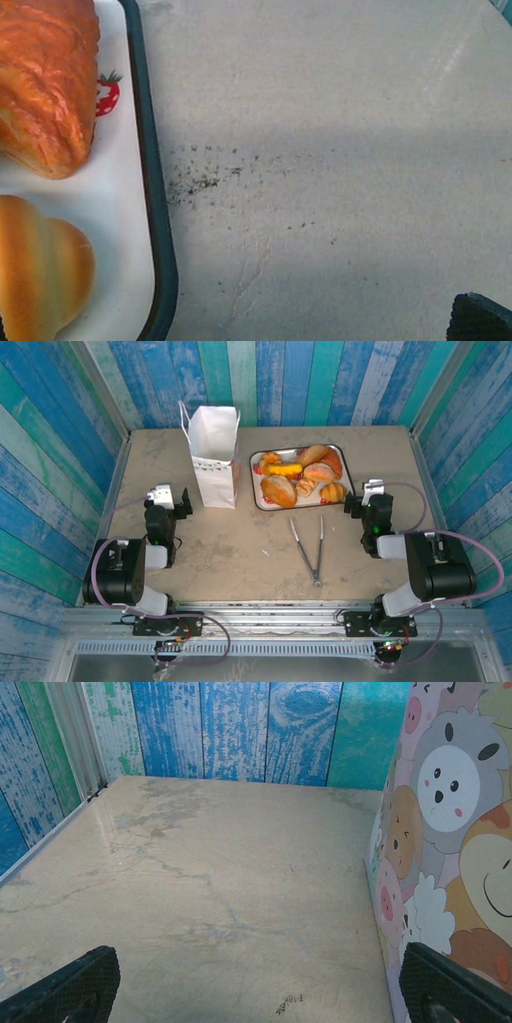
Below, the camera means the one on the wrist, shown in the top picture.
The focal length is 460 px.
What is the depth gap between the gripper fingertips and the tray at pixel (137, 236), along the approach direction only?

8.2 cm

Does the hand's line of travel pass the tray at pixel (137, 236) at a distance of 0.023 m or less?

no

